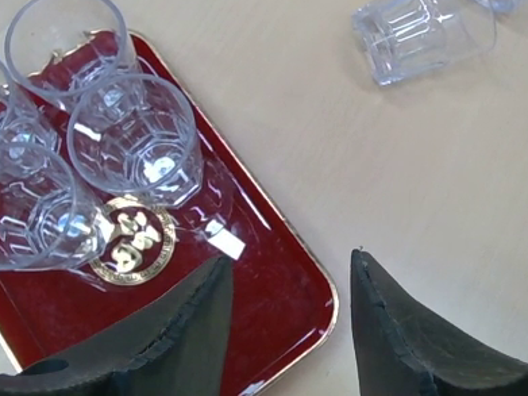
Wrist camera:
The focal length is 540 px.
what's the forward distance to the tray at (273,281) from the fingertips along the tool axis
8.3 cm
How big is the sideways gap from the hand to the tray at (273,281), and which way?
1.5 cm to the left
